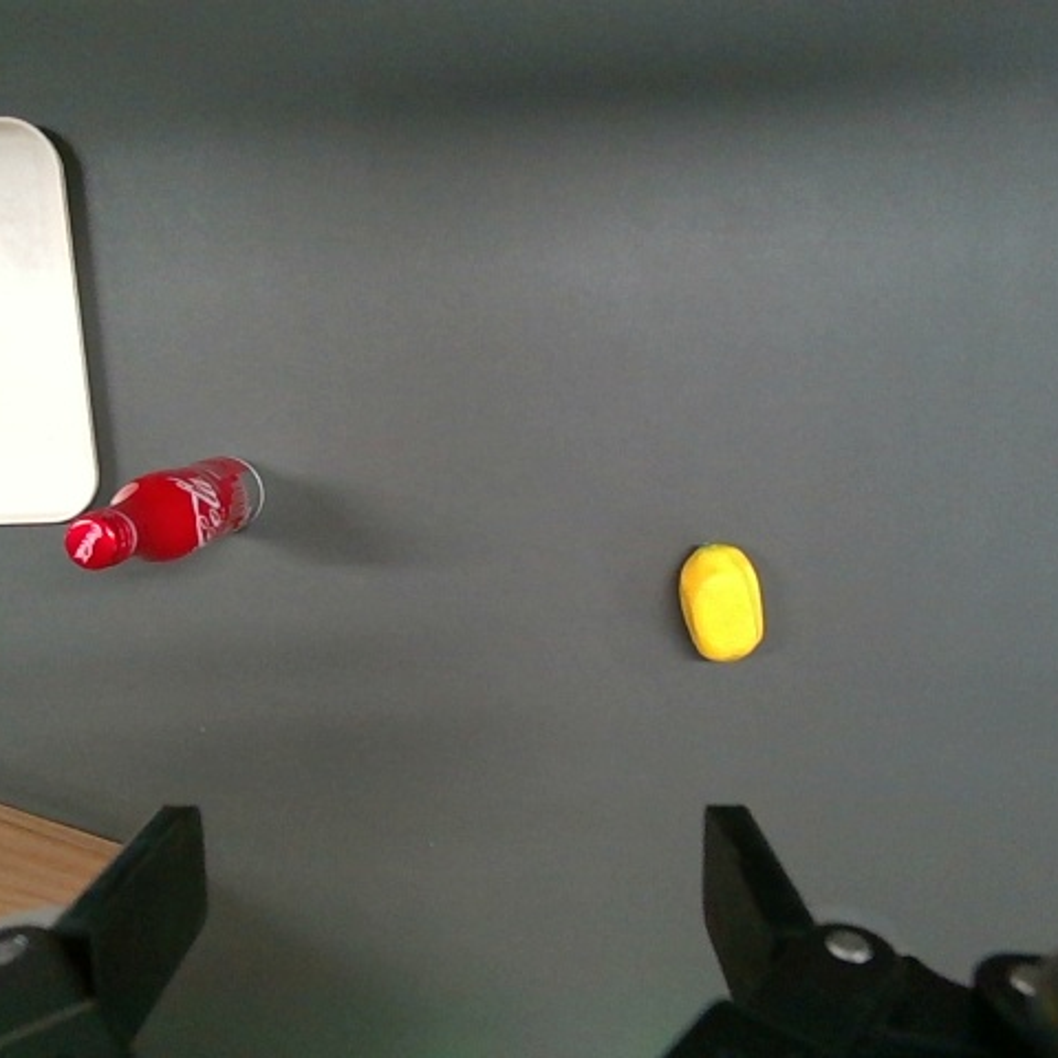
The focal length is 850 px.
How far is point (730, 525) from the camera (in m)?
0.582
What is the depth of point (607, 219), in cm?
55.1
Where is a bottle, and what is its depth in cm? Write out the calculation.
Location: (166, 514)
Edge pixels: (144, 474), (182, 556)
Size in pixels = √((182 - 144)² + (556 - 474)²) = 90 px
Actual size ≈ 5.0 cm
Distance = focal length · actual size / size in pixels = 850 · 5.0 / 90 = 47.2 cm
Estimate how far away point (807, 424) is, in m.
0.569
